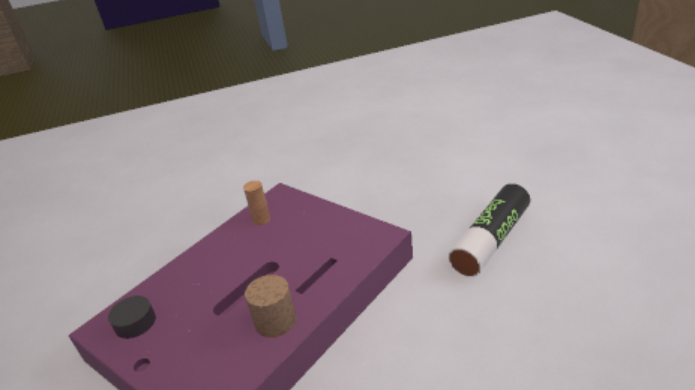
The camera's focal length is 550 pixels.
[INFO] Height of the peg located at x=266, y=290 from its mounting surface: 20 millimeters
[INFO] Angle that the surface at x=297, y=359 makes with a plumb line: 1 deg
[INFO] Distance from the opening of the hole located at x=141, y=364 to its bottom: 3 millimeters
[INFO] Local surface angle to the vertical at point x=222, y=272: 90 deg
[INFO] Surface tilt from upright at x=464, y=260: 1 deg
